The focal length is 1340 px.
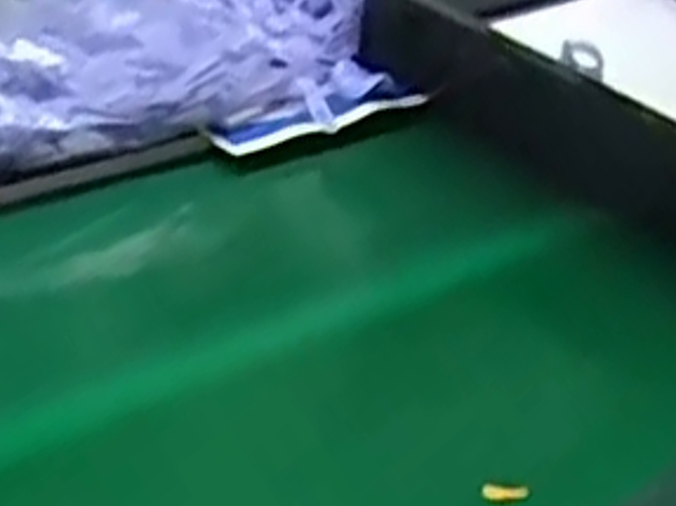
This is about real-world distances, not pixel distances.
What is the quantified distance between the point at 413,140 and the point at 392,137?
22mm

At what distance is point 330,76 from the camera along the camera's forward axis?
3.177 ft

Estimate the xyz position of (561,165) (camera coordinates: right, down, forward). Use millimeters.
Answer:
(150, -57, 910)

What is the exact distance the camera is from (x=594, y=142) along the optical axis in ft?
2.86

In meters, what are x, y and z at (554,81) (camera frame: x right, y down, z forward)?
(0.138, -0.109, 0.873)

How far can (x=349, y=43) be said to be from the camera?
1.01m

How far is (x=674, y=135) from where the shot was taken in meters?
0.81

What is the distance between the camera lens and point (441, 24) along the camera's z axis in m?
0.91

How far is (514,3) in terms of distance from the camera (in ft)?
4.34

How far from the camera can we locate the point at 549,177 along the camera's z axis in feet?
3.04

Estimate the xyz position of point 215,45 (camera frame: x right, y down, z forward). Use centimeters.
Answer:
(-8.6, -14.4, 95.4)

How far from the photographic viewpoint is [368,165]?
1.06 meters

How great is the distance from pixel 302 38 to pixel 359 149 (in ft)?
0.35

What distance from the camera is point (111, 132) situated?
33.21 inches
